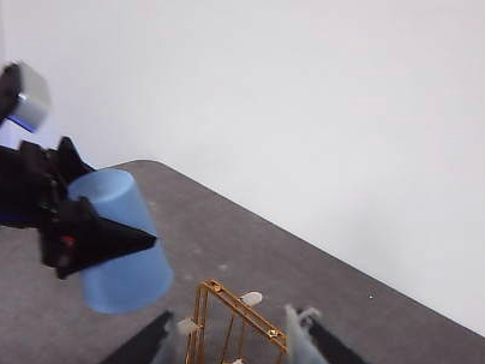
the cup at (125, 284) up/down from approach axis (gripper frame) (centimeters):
down by 14.0
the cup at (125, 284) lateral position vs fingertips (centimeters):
left by 9.6
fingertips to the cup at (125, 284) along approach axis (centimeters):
28.4
